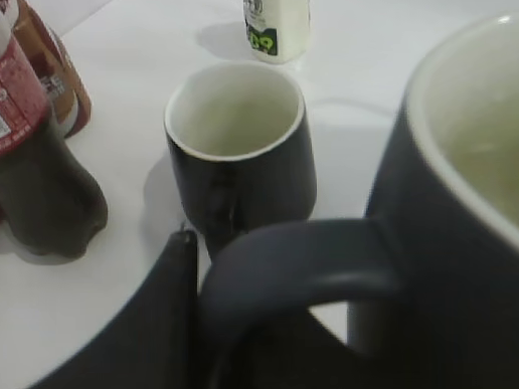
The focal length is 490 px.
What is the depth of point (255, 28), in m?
0.413
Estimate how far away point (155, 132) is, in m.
0.404
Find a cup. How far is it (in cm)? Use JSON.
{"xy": [236, 118], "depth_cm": 31.9}
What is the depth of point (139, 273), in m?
0.317
